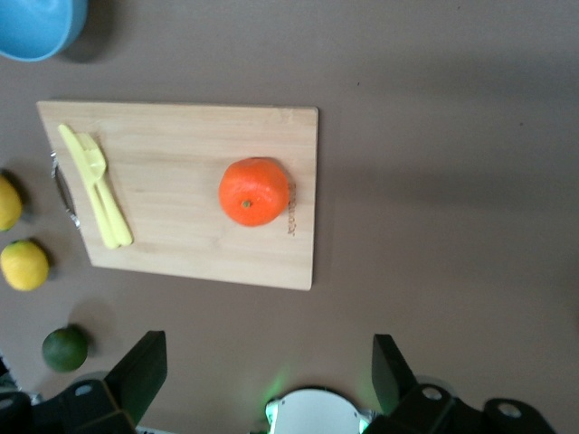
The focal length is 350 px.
horizontal and vertical gripper correction for the orange @ x=254, y=187 (millimetres; positive means left and up): 28, 79
gripper translation to the wooden board @ x=169, y=153 (millimetres; count left and up and forward as positive): 135, 120, 259
jaw tips to the orange @ x=254, y=187 forward along the gripper's axis (millimetres): 198
